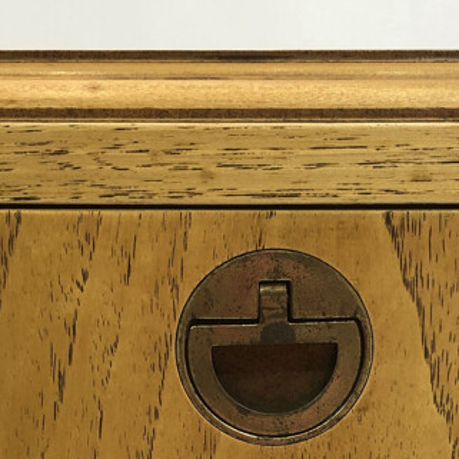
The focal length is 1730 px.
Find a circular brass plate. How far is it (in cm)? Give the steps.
Pixel: (273, 346)
Opposite edges: (179, 375), (368, 318)
Span in pixels = √((368 − 179)² + (375 − 318)²) = 197 px
Real span ≈ 6.5 cm
Depth = focal length × real span ÷ span in pixels = 1730 × 6.5 ÷ 197 = 57.1 cm
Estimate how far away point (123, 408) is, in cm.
57.6
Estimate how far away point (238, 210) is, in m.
0.563
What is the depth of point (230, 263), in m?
0.566
